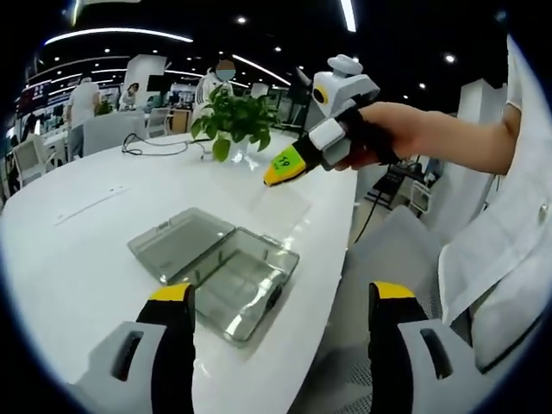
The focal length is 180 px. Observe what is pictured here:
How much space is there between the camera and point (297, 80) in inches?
70.32

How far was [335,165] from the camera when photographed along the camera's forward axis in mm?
207

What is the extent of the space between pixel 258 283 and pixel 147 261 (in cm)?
17.5

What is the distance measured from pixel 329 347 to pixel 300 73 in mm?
2348

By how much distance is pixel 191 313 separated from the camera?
0.077 metres

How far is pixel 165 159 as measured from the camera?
2.026ft

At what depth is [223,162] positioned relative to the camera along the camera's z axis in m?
0.686

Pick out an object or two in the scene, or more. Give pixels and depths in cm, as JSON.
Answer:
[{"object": "box", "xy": [216, 268], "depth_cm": 26.8}]

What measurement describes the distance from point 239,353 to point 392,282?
226mm

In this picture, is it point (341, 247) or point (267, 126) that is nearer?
point (341, 247)

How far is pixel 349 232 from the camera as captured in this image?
459 mm

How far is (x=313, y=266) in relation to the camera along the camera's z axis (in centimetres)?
32.4

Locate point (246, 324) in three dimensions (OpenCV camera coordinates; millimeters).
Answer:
(-44, 154, 198)

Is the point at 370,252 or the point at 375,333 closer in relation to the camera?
the point at 375,333

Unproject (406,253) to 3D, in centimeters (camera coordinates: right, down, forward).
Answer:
(19.8, 7.3, 22.8)

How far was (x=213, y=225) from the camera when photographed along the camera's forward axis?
1.057 ft

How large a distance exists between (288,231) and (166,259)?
10.31 inches
